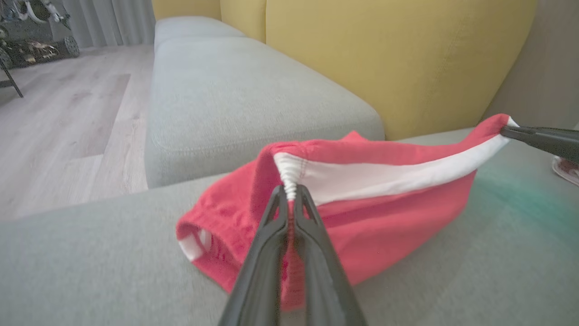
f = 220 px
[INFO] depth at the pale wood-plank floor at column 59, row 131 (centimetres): 103.4
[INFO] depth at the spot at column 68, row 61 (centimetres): 203.9
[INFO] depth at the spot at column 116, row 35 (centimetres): 260.6
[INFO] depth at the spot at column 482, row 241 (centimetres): 20.7
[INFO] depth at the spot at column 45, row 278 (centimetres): 17.1
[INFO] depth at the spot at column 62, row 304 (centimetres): 15.5
